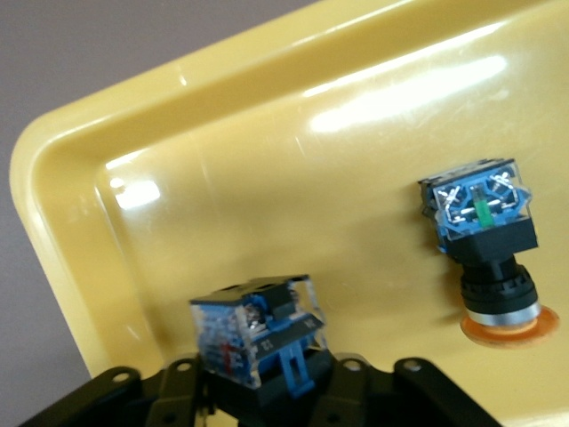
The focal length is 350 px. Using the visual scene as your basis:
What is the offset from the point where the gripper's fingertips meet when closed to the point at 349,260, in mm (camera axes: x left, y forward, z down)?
(-44, 16, -36)

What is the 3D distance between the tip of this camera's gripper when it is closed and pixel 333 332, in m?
0.04

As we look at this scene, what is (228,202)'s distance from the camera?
183 mm

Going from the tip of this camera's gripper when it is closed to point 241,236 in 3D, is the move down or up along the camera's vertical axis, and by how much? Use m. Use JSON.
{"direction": "up", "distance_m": 0.048}

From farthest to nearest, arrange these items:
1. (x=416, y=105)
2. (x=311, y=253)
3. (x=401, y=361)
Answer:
(x=311, y=253)
(x=416, y=105)
(x=401, y=361)

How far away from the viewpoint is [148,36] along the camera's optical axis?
17.1cm

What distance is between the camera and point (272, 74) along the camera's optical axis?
15.0 cm

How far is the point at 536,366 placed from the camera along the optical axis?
0.585ft

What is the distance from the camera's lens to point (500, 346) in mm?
150

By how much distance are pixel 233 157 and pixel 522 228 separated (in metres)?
0.13

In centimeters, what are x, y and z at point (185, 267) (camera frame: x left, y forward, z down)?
(5.7, 19.4, 2.9)

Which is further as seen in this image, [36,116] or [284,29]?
[36,116]

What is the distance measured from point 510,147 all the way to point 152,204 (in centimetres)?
18.3

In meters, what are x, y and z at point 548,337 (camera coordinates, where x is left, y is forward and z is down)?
(-0.110, 0.144, 0.052)

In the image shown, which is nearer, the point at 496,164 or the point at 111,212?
the point at 496,164

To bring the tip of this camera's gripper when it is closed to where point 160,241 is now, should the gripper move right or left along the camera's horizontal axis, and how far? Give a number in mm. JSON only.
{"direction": "left", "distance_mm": 60}

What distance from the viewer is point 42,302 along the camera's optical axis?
21.0cm

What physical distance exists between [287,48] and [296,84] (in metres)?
0.02

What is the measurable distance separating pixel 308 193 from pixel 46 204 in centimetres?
13.3

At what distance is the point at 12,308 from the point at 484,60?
0.30 m

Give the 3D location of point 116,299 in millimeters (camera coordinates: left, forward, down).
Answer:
(96, 194, 48)

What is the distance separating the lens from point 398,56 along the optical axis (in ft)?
0.51

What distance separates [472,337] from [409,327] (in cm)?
3.4

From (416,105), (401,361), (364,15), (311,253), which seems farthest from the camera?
(311,253)

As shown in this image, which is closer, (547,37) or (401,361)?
(401,361)

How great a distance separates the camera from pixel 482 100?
15.7 centimetres

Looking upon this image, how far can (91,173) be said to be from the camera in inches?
7.31
